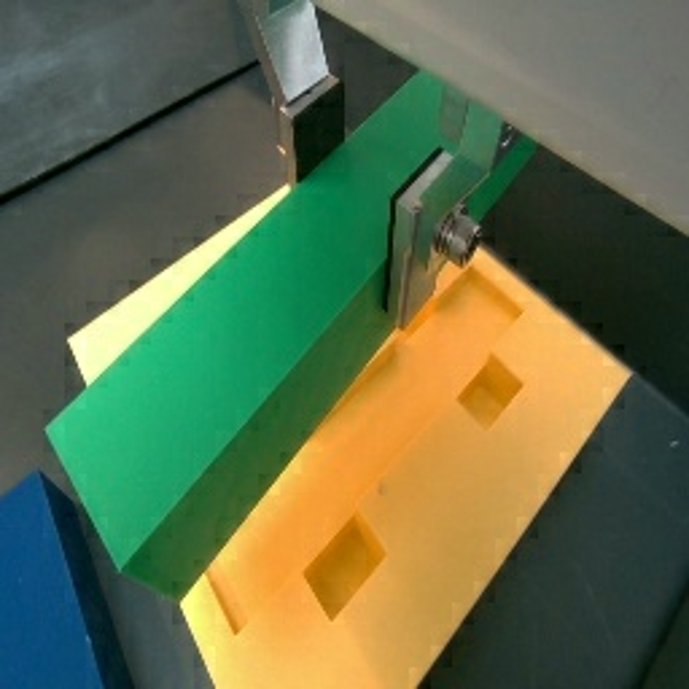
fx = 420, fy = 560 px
closer to camera: the spot at x=405, y=380 or the spot at x=74, y=235?
Answer:
the spot at x=405, y=380
I need the actual distance from the spot at x=289, y=418 to the spot at x=405, y=380, not the on-screen one. Roughly is fine.
Answer:
about 137 millimeters
i need the depth for the spot at x=531, y=660
Roughly is fine.
Answer:
about 213 millimeters
Estimate depth: the spot at x=518, y=515. Roughly is fine.
Answer:
about 192 millimeters
Range to the spot at x=289, y=418? Roughly is fine.
Answer:
about 113 millimeters
Find the distance between the spot at x=348, y=251 and the camera. Roughly is fine.
Answer:
about 120 millimeters
Quick one: depth of the spot at x=528, y=386? Roughly is fine.
Answer:
about 223 millimeters
If I drew a straight line from the spot at x=531, y=660 to the spot at x=528, y=386, how long would it be? Roughly is fine.
Answer:
about 105 millimeters
